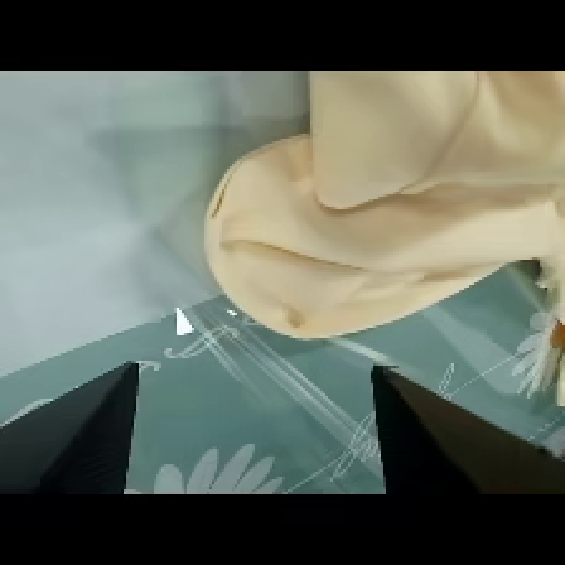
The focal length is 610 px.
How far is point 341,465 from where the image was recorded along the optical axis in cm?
33.1

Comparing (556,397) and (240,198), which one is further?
(556,397)

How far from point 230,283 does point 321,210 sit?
4.6 centimetres

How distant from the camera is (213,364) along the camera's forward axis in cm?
24.2

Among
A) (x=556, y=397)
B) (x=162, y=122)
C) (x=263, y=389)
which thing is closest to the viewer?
(x=162, y=122)

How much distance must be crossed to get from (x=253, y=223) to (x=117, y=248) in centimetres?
5.1

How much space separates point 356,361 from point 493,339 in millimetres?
119

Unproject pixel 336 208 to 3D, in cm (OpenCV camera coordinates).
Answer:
(2.9, -3.3, 23.6)

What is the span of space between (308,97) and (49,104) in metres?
0.09

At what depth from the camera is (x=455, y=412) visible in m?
0.10

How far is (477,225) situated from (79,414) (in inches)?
8.29

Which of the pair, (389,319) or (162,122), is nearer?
(162,122)

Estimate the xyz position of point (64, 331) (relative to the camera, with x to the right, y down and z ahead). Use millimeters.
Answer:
(-65, 13, 197)

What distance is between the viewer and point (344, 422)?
315 millimetres

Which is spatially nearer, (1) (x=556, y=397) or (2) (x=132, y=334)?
(2) (x=132, y=334)

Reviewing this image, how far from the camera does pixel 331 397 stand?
29.8 cm

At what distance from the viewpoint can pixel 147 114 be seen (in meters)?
0.18

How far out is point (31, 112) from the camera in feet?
0.54

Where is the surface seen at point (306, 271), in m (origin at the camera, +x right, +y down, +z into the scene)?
(0.017, -0.008, 0.243)

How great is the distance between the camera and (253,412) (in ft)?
0.88

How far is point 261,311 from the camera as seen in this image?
239 millimetres

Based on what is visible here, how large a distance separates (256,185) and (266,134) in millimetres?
18

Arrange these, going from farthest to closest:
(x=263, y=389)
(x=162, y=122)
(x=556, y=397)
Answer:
(x=556, y=397) → (x=263, y=389) → (x=162, y=122)
